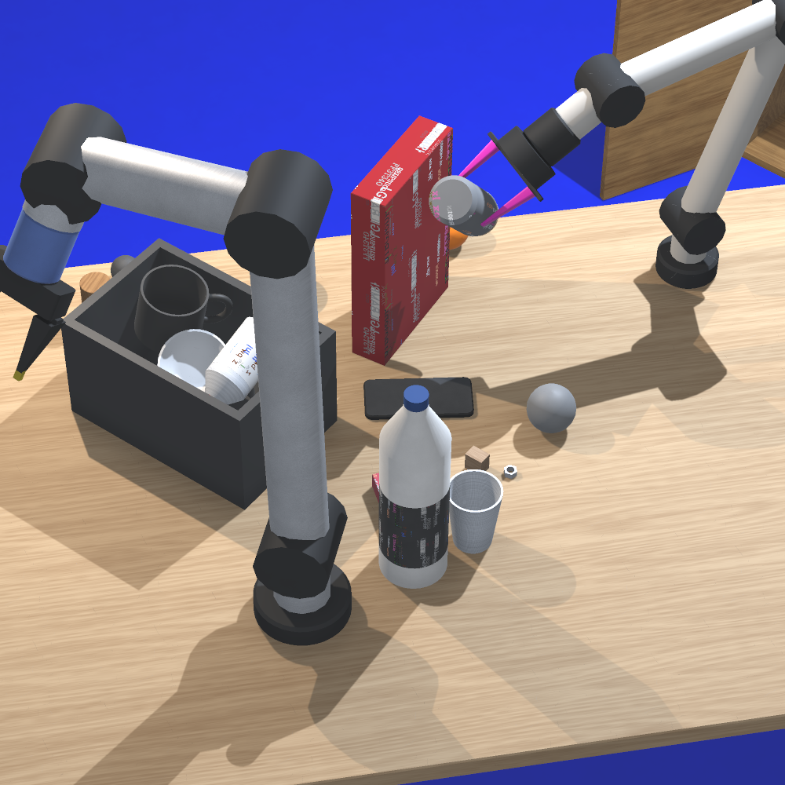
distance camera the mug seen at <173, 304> 3.28 metres.
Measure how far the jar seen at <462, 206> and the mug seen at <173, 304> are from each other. 0.42 metres.
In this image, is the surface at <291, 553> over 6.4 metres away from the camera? Nope.
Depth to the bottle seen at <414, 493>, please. 2.97 metres.
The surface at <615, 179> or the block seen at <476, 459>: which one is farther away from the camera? The surface at <615, 179>.
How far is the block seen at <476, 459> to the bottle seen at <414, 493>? 0.27 metres.
